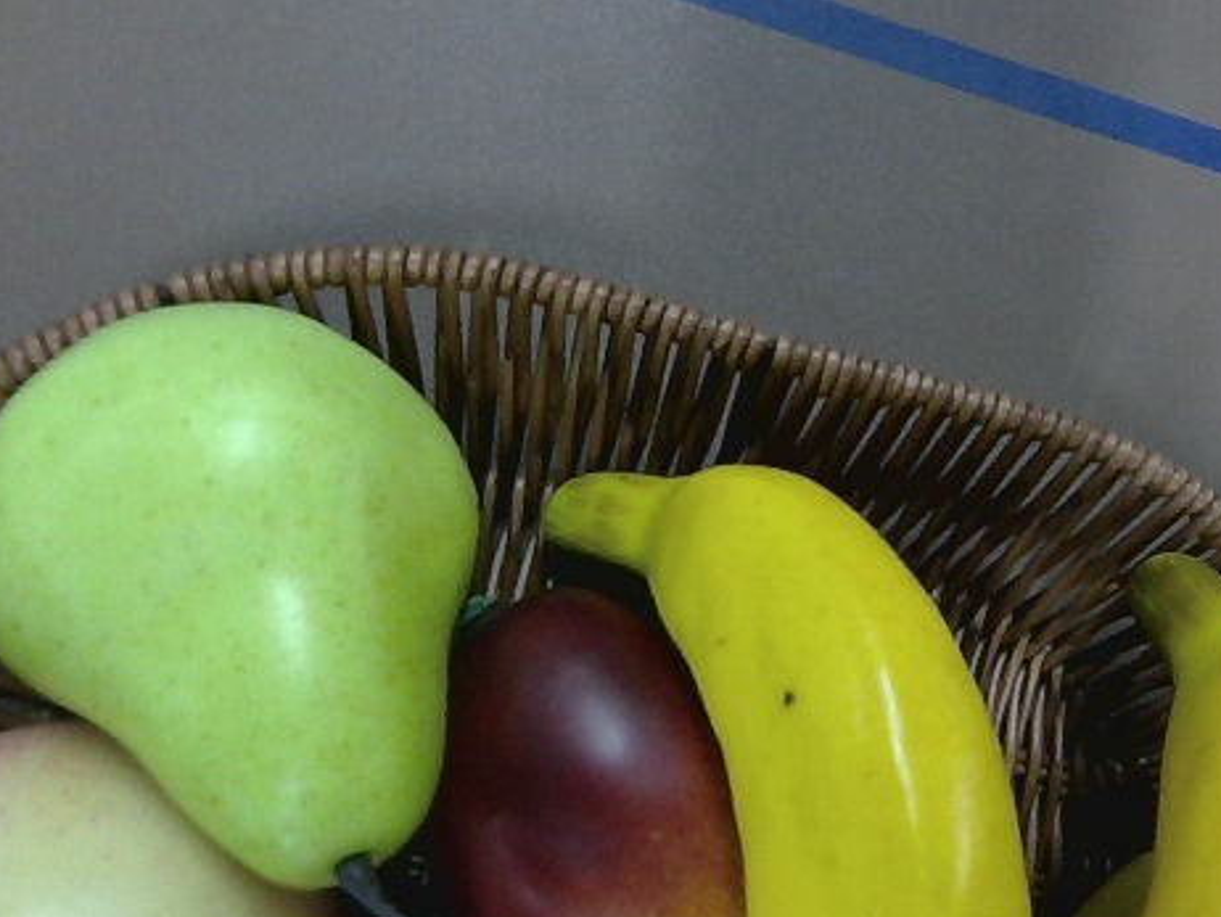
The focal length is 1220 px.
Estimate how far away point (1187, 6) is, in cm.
28.8
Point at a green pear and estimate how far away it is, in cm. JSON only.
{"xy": [215, 535], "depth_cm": 16.9}
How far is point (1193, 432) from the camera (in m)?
0.281
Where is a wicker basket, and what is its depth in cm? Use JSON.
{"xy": [1018, 508], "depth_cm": 24.1}
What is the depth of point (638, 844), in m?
0.174
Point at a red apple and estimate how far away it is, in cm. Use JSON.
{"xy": [585, 817], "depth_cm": 17.7}
